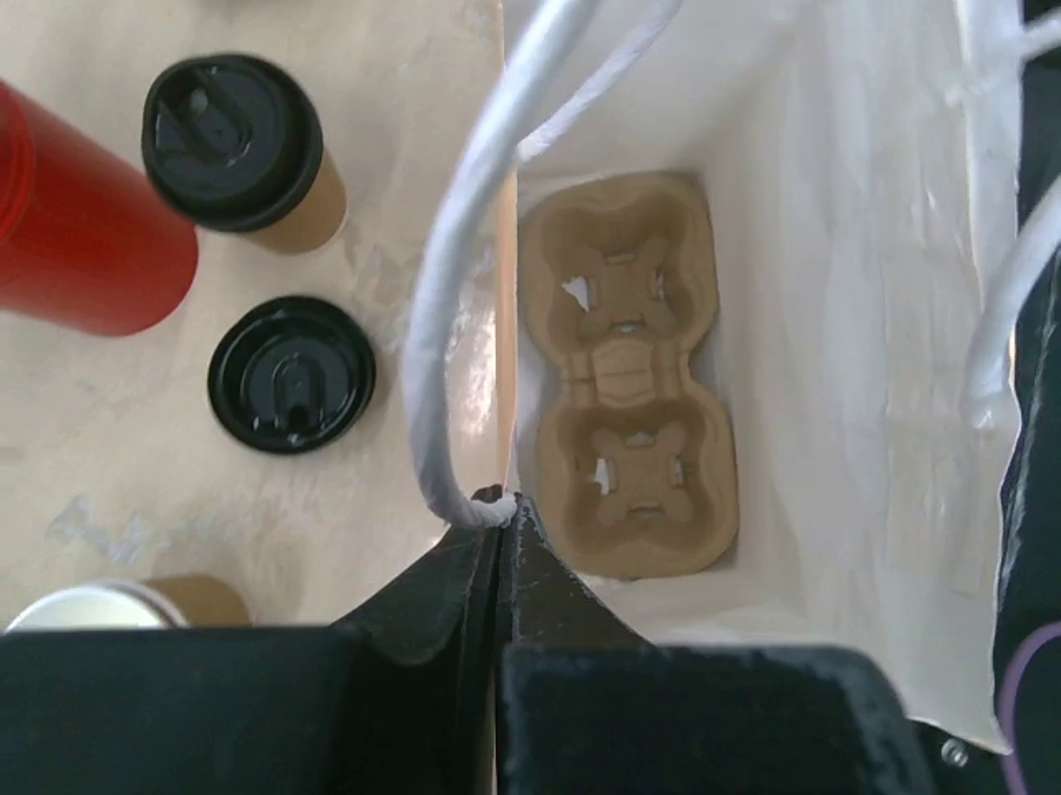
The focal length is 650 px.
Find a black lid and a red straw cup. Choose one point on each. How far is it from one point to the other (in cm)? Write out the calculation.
Black lid: pixel (292, 371), depth ≈ 37.3 cm
Red straw cup: pixel (96, 257), depth ≈ 32.7 cm
Offset in the image plane ≈ 10.1 cm
Depth offset = 37.3 − 32.7 = 4.6 cm
Total distance = √(offset in the image plane² + depth offset²) = √(10.1² + 4.6²) = 11.1 cm
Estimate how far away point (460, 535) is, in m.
0.111
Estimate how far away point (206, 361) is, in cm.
40.2
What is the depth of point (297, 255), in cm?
40.6
